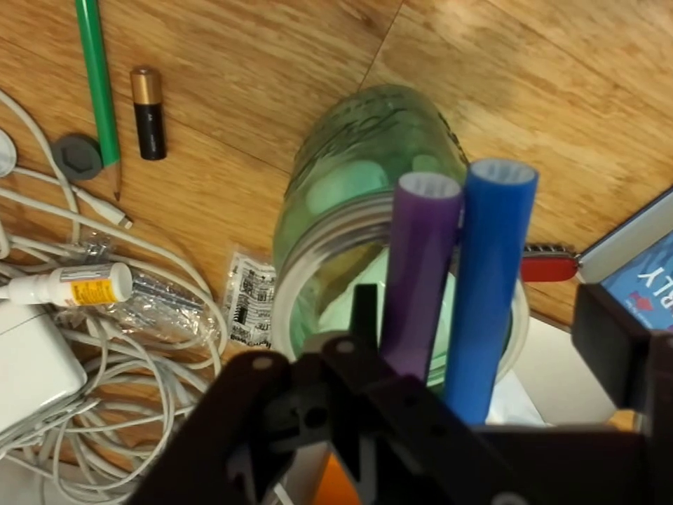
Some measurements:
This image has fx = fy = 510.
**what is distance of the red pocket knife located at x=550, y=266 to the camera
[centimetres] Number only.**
32.8

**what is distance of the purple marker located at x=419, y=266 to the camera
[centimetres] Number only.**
13.2

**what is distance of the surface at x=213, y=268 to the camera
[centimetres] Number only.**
35.4

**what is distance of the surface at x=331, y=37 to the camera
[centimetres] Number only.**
27.9

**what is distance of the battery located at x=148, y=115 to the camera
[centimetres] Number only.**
29.2

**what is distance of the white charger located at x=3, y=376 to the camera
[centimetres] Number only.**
33.5

